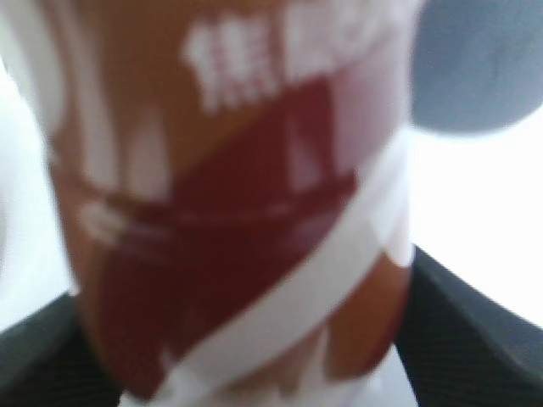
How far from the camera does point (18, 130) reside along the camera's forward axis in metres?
0.183

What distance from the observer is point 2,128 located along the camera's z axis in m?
0.185

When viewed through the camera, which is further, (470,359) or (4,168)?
(4,168)

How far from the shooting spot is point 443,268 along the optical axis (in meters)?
0.101

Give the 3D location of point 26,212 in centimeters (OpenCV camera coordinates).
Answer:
(-9.1, 0.9, 15.5)

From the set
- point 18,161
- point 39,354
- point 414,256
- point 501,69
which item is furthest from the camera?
point 18,161

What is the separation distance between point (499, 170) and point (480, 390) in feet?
0.400

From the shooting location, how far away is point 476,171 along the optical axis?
0.172 meters

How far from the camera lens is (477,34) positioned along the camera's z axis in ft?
0.459

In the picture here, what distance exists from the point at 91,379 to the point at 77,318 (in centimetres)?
1.4

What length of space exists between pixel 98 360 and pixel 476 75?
149mm

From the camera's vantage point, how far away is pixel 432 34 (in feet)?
0.484

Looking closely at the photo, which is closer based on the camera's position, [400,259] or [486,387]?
[486,387]

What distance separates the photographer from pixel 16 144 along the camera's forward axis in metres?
0.178

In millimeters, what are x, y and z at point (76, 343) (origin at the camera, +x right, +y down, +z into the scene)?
(-36, 29, 78)

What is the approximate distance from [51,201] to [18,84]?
7.5 centimetres

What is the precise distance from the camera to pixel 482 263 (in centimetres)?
14.6
